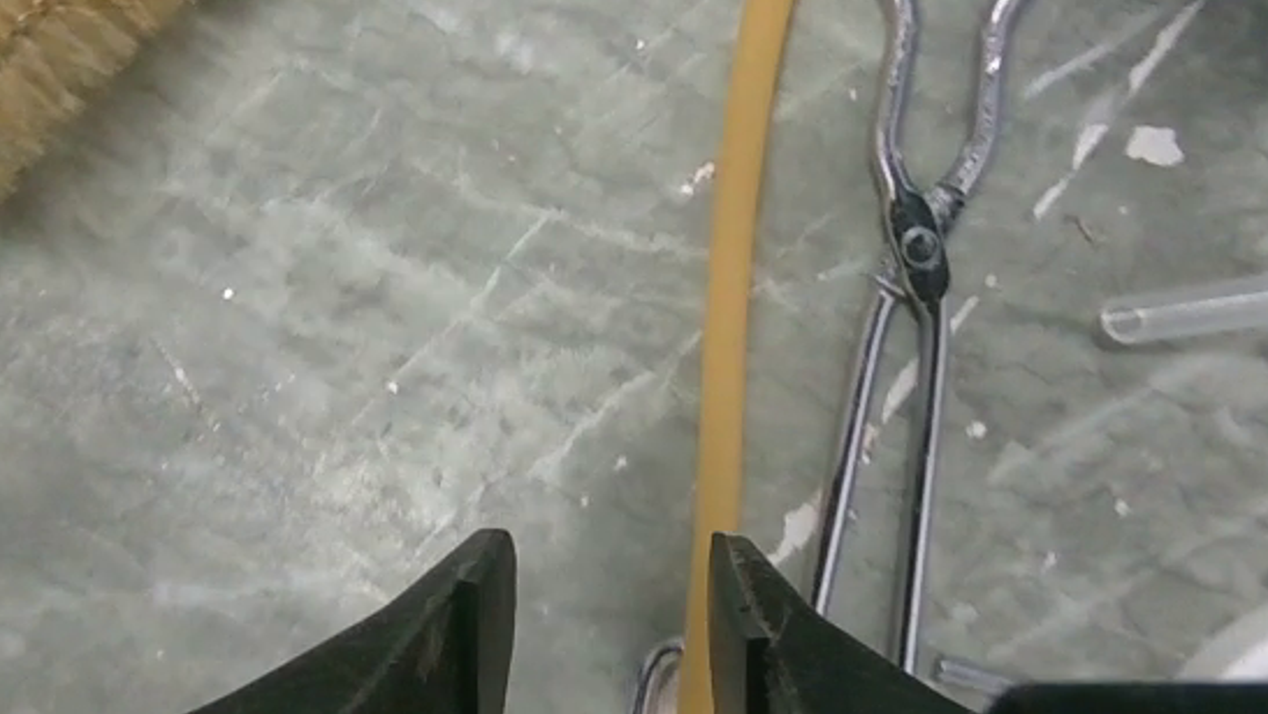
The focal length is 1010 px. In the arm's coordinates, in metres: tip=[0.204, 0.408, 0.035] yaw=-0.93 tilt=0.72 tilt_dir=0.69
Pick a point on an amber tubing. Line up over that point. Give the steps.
Amber tubing: at (715, 474)
Where the gripper would land: (623, 517)
Offset right in the image ≈ 0.016 m
Offset up in the image ≈ 0.008 m
Image right, in the arm's axes = (cos(yaw), sin(yaw)) = (cos(-0.93), sin(-0.93)) = (0.598, -0.802)
Image up, in the arm's axes = (-sin(yaw), cos(yaw)) = (0.802, 0.598)
Move = offset right × image right + offset up × image up = 0.016 × (0.598, -0.802) + 0.008 × (0.802, 0.598) = (0.016, -0.008) m
Target = tip + move = (0.204, 0.408) + (0.016, -0.008) = (0.220, 0.400) m
Length of the move = √(0.016² + (-0.008)²) = 0.018 m
Lined up before moving (within 0.02 m)? 0.018 < 0.02, so yes
